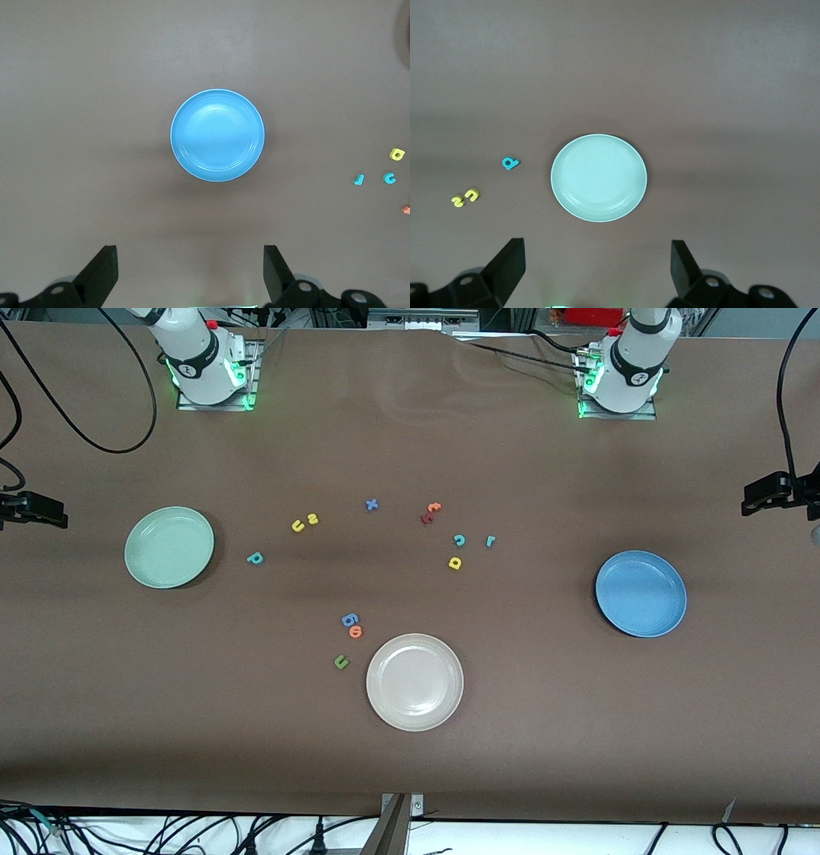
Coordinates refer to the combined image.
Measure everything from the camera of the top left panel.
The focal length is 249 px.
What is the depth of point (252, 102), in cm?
52.6
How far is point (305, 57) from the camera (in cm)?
50.2
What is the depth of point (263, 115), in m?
0.533
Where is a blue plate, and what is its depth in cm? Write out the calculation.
Pixel: (218, 135)
Opposite edges: (184, 169), (250, 101)
Apparent size = sqrt((250 - 184)^2 + (169 - 101)^2) = 95 px
Real size ≈ 19.7 cm
Distance = focal length * real size / apparent size = 249 * 19.7 / 95 = 51.6 cm
